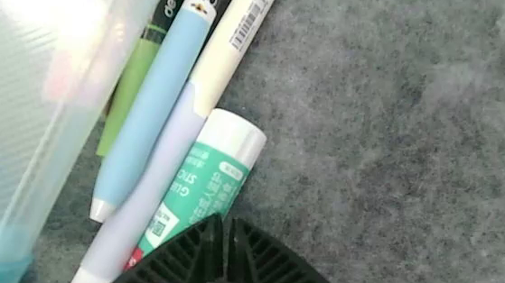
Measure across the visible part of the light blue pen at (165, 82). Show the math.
Actual size ≈ 1.1 cm
Edges: (147, 73), (180, 90)
Apparent size = sqrt((180 - 147)^2 + (90 - 73)^2) = 37 px
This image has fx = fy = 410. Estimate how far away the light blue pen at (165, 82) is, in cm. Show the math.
Depth = focal length * actual size / apparent size = 410 * 1.1 / 37 = 12.2 cm
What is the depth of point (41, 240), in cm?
12.9
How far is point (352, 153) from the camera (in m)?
0.145
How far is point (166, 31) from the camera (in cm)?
13.2
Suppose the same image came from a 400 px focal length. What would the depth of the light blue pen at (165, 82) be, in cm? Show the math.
Depth = focal length * actual size / apparent size = 400 * 1.1 / 37 = 11.9 cm
